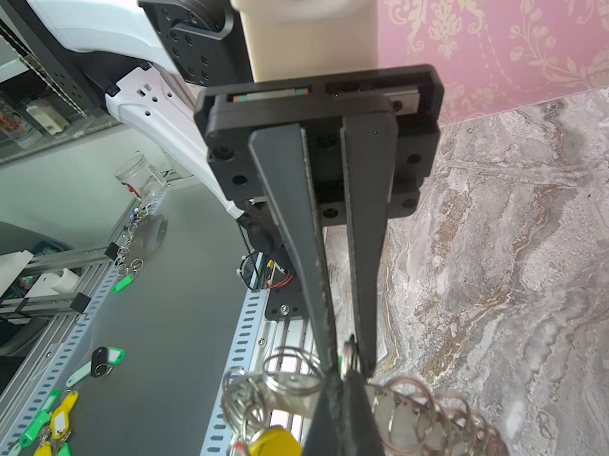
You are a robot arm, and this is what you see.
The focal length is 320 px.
Estimate the extra distance from the camera to the spot at pixel (472, 156) compared with the spot at pixel (534, 383). Answer in centimeters.
=> approx. 20.0 cm
Distance of the spot at pixel (430, 230) from the lens (centimeters)?
=> approx. 46.5 cm
Depth to the spot at pixel (600, 349), please. Answer in centimeters.
=> approx. 30.0 cm
